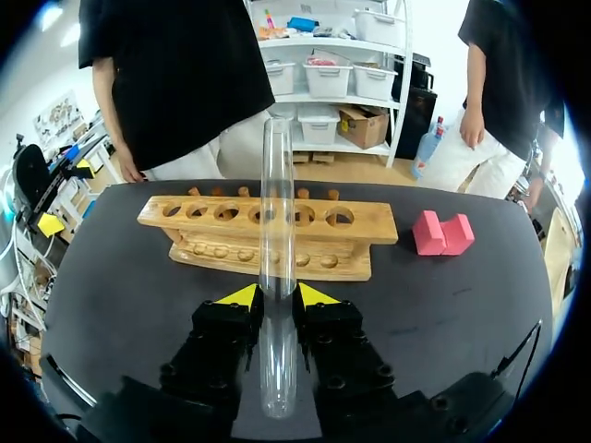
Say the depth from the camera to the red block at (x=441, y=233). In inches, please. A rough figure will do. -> 7
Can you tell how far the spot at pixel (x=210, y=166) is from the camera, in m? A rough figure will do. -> 0.41
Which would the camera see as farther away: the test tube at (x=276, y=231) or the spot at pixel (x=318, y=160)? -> spot at pixel (x=318, y=160)
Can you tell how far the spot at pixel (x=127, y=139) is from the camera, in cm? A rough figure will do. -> 31
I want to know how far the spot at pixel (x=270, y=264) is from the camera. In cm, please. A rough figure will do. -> 10
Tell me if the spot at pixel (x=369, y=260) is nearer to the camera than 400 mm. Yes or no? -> yes
